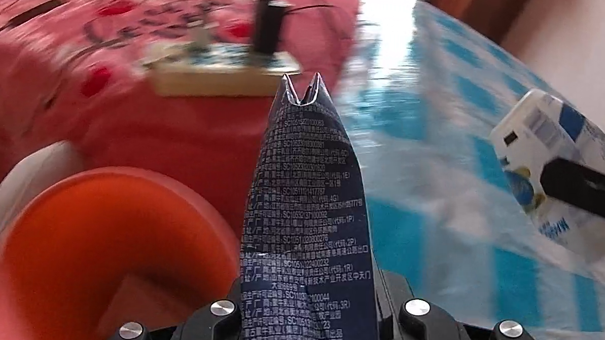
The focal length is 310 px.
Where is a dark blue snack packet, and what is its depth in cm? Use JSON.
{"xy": [306, 261], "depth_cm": 7.7}
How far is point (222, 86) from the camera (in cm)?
31.6
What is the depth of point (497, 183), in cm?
22.3
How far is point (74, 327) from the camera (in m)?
0.217
